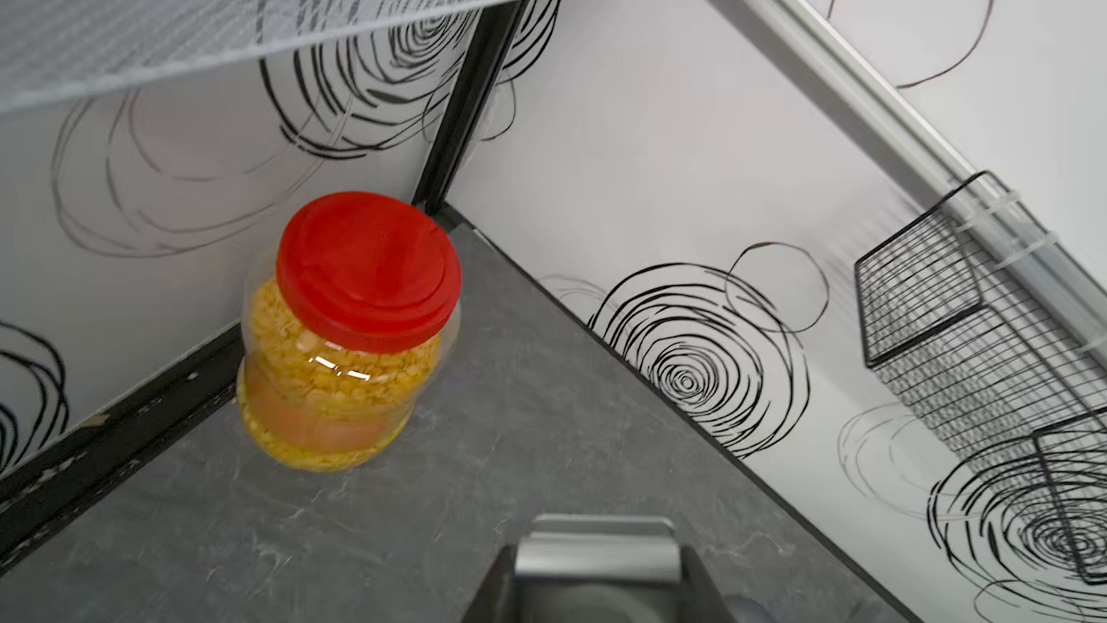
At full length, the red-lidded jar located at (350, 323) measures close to 8.4 inches.
